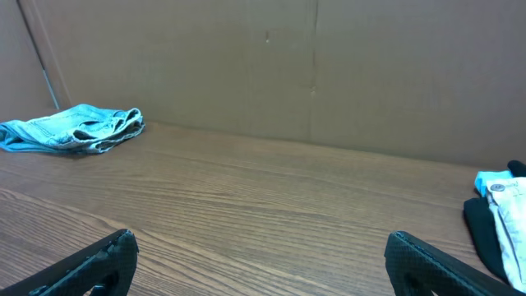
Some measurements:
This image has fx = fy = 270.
how far do I still have to push forward to be even with the cloth located at column 479, row 219
(in centimeters) Digits only. 22.5
Lateral shift needed to align the end effector with the cloth located at column 479, row 219? (in centimeters) Digits only. Count right as positive. +30.6
